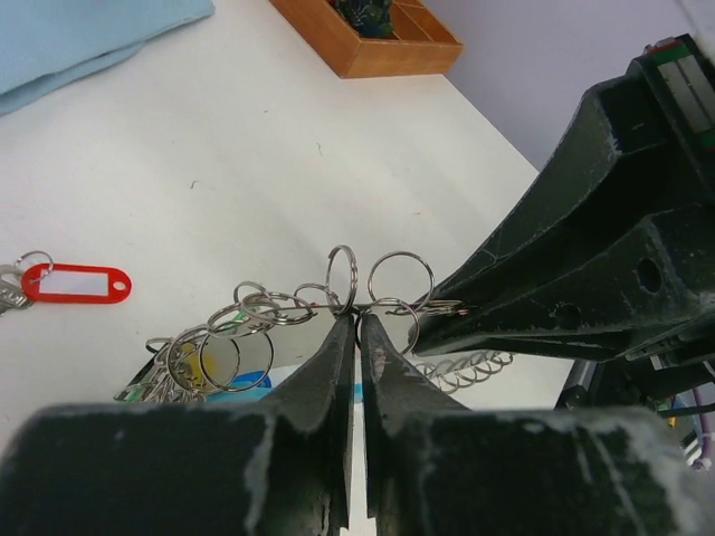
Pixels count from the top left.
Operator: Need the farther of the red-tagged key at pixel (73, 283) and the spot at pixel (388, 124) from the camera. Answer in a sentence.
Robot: Of the red-tagged key at pixel (73, 283) and the spot at pixel (388, 124), the more remote from the camera is the spot at pixel (388, 124).
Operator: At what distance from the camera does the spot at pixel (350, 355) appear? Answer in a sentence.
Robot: The distance from the camera to the spot at pixel (350, 355) is 11.4 cm.
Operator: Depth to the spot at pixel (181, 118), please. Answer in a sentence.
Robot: The spot at pixel (181, 118) has a depth from the camera of 33.4 cm.
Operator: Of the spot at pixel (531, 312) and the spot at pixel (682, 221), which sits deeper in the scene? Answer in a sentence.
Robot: Checking the spot at pixel (531, 312) against the spot at pixel (682, 221), the farther from the camera turns out to be the spot at pixel (531, 312).
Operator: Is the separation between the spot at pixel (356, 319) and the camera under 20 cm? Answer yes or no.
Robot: yes
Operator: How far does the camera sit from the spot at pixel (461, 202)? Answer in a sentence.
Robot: The spot at pixel (461, 202) is at a depth of 48.0 cm.
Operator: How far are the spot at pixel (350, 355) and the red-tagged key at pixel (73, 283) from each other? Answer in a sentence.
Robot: The real-world distance between the spot at pixel (350, 355) and the red-tagged key at pixel (73, 283) is approximately 18.4 cm.
